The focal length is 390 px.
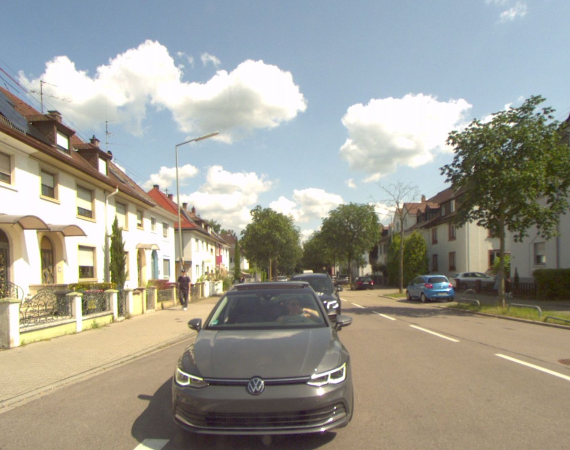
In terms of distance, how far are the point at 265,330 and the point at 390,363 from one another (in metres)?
2.46

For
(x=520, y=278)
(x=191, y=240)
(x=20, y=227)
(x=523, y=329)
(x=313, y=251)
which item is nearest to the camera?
(x=523, y=329)

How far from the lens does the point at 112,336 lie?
9.92 metres

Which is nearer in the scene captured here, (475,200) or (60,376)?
(60,376)

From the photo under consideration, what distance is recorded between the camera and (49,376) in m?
6.22

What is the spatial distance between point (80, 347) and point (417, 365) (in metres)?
7.34

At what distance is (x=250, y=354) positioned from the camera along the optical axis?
3744 millimetres

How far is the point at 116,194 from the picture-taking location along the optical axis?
20.6 metres

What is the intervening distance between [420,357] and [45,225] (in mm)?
14629

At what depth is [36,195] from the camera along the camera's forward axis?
1489cm

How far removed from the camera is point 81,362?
7198 mm

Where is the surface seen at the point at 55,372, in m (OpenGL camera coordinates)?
(-4.09, -2.61, -6.47)

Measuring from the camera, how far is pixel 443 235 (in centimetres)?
4138

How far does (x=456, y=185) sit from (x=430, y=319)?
5931mm

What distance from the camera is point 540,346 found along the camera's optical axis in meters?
8.33

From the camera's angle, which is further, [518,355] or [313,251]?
[313,251]

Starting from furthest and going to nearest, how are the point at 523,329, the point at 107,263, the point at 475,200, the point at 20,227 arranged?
the point at 107,263
the point at 475,200
the point at 20,227
the point at 523,329

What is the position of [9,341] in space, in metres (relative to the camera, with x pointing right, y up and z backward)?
(-5.61, -2.37, -7.49)

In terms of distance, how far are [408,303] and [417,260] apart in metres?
16.5

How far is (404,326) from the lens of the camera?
11.7 meters

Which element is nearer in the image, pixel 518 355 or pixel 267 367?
pixel 267 367

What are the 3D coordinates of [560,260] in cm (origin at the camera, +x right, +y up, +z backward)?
(1645, -222, -2350)

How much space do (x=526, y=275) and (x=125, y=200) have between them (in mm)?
26792
